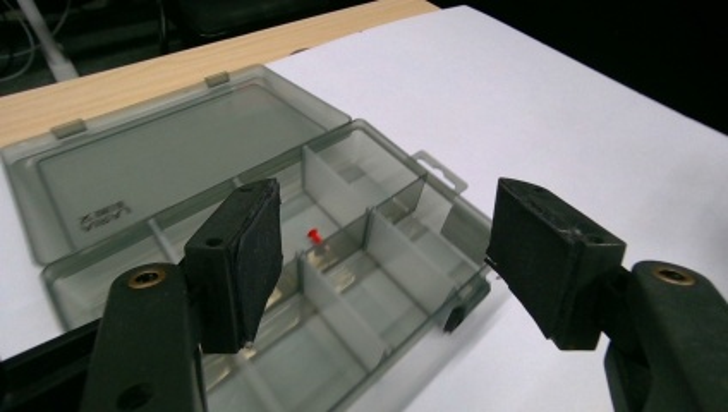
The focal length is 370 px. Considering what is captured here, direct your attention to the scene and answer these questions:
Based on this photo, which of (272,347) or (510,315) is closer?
(272,347)

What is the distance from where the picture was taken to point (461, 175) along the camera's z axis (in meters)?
0.292

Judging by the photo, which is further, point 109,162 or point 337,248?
point 109,162

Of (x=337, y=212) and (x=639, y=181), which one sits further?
(x=639, y=181)

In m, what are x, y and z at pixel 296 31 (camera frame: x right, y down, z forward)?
(-0.080, -0.206, 0.438)

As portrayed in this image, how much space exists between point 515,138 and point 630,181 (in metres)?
0.101

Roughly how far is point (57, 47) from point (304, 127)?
147.6 cm

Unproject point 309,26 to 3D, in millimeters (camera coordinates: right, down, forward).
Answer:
(-66, -218, 450)

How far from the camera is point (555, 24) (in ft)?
1.946

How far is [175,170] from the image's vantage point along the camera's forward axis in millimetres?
247

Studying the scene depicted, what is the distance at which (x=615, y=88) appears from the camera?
412 millimetres

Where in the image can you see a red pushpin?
(315,234)

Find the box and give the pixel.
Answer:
[335,184]

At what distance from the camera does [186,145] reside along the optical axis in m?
0.266

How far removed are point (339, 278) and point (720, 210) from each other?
0.319 meters

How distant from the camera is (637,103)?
1.298ft

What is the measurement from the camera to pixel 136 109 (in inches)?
11.44

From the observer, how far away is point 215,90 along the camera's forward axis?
1.026 ft

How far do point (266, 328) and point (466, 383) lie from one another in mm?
109
